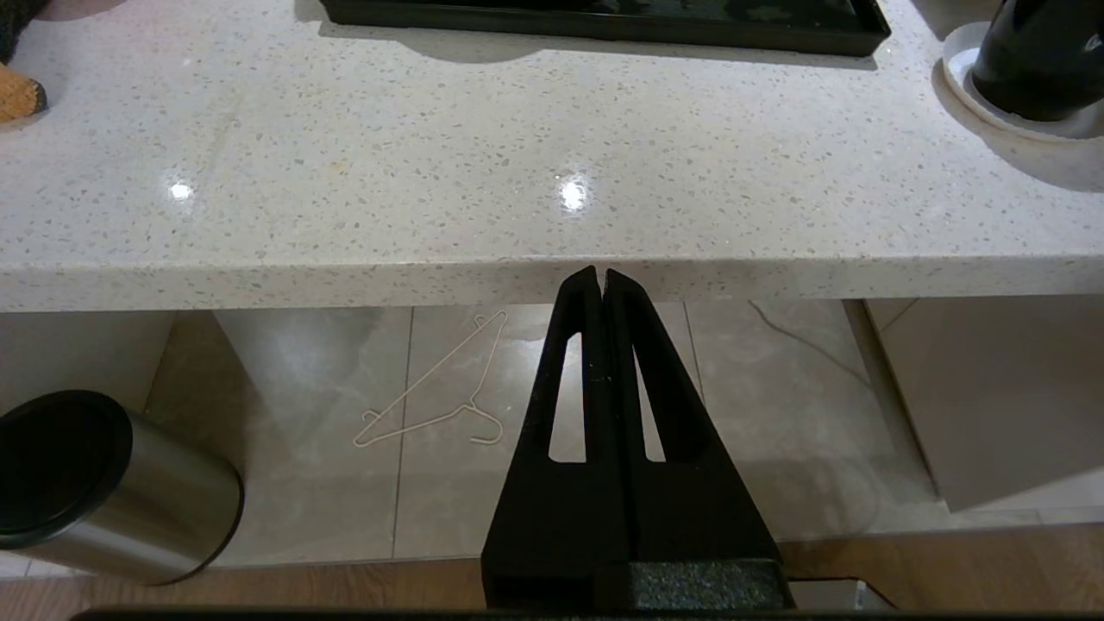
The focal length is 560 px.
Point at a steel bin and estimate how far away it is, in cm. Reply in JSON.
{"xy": [111, 488], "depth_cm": 77.9}
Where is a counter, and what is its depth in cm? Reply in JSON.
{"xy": [518, 207], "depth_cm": 29.7}
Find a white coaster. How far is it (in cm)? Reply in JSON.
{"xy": [965, 94], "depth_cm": 33.7}
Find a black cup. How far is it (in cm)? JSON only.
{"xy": [1039, 56], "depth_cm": 31.5}
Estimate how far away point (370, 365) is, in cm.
120.4
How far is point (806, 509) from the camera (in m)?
1.116
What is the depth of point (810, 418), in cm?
119.9
